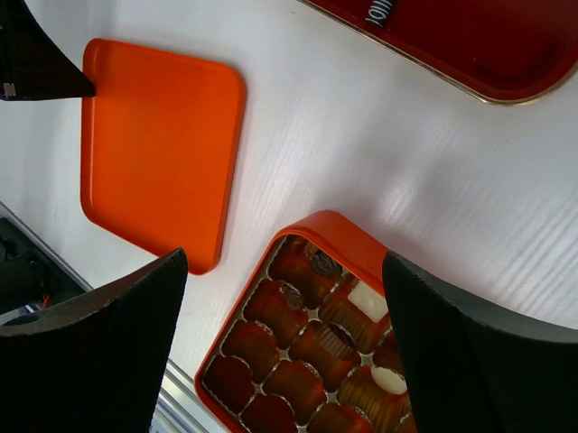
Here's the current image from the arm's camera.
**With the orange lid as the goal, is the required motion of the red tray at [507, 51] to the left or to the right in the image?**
left

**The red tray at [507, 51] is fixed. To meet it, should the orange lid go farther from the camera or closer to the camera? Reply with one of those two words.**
closer

